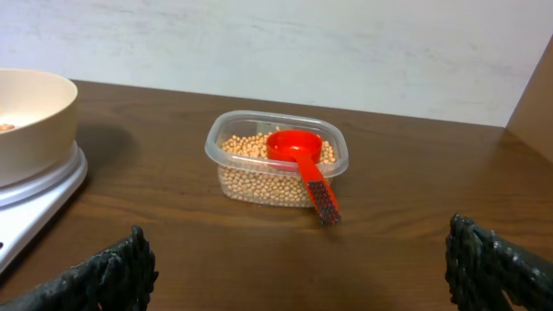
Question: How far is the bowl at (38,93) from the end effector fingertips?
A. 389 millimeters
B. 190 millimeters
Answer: A

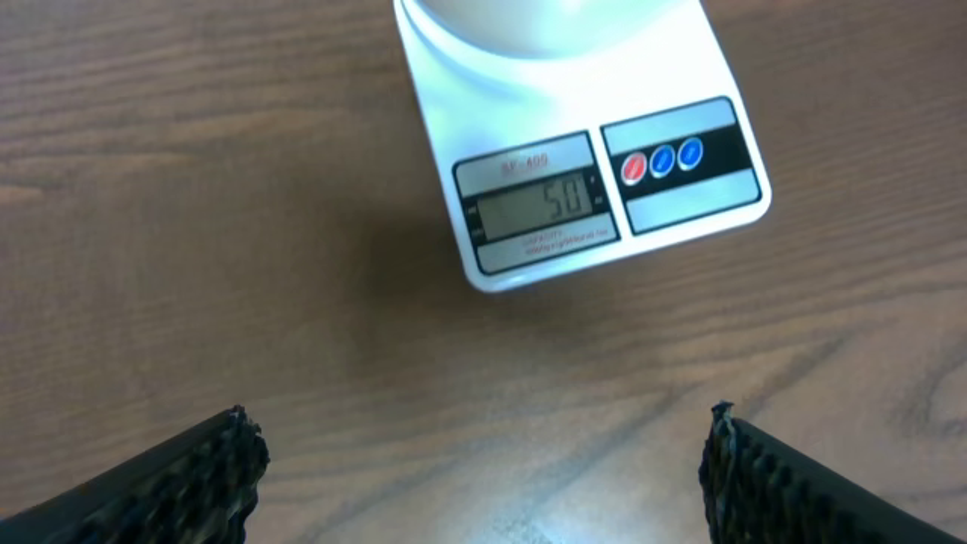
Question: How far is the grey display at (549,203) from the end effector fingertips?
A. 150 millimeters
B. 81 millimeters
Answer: A

